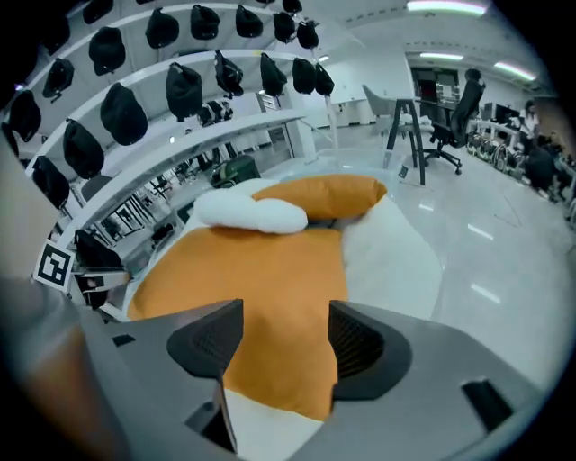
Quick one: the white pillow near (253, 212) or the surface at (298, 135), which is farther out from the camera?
The surface at (298, 135)
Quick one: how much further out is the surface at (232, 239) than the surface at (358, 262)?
Around 50 millimetres
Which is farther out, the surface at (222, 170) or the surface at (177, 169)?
The surface at (177, 169)
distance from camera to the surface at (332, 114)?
Around 859 millimetres
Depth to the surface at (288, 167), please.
Around 1191 millimetres
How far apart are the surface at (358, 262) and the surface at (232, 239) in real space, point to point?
Around 300 millimetres
